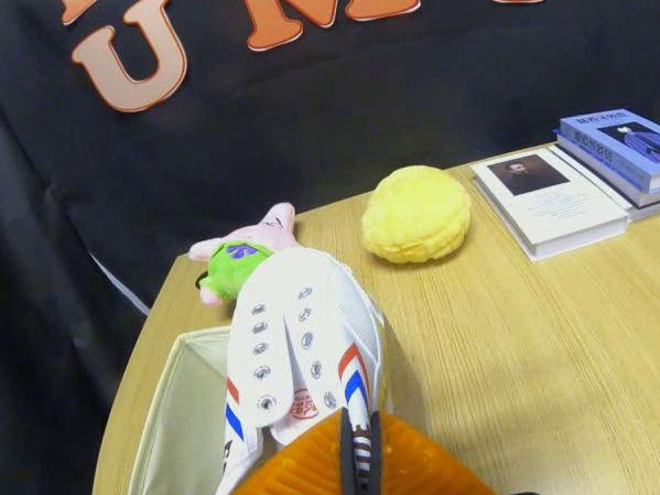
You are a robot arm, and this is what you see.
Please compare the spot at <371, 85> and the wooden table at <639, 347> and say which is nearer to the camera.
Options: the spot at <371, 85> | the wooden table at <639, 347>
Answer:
the wooden table at <639, 347>
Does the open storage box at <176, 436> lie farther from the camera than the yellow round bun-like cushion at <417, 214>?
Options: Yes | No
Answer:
No
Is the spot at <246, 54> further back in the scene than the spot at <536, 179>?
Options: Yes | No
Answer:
Yes
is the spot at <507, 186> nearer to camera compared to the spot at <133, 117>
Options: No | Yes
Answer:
Yes
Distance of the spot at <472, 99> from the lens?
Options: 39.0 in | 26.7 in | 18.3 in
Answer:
26.7 in
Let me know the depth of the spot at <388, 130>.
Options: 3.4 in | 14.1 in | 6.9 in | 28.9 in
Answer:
28.9 in
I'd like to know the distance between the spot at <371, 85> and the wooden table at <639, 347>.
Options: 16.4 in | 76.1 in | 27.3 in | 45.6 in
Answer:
27.3 in
